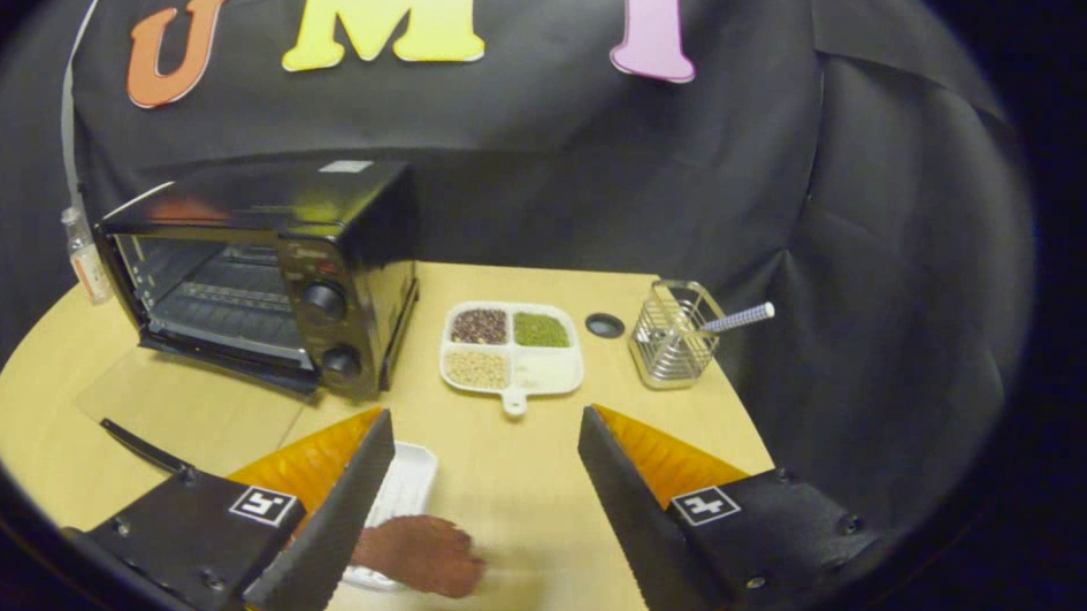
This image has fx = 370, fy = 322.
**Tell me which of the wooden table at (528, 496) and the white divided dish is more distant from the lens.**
white divided dish

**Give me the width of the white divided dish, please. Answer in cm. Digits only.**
16.1

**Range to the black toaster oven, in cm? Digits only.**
25.3

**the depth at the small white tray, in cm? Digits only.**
24.4

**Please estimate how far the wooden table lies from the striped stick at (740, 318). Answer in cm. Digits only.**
28.6

